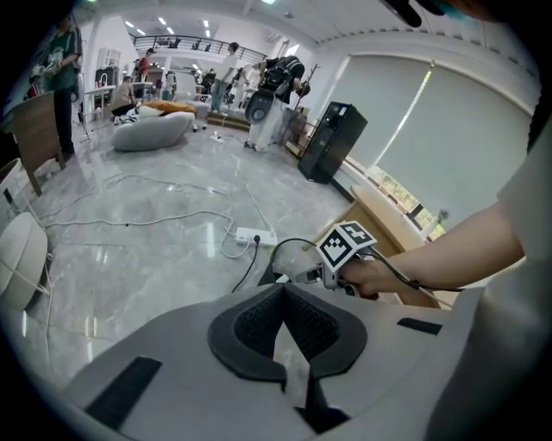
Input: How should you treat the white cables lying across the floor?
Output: Avoid snagging or pulling them.
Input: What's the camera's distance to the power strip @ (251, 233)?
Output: About 675 millimeters.
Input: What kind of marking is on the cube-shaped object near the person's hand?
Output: It has black and white square-patterned markers on its faces.
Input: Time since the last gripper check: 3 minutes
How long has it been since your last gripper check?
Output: It has been 3 minutes since my last gripper check.
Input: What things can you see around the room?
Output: I can see several people, a rounded grey seat, a wooden chair, a tall black cabinet, white cables on the floor and large window blinds.
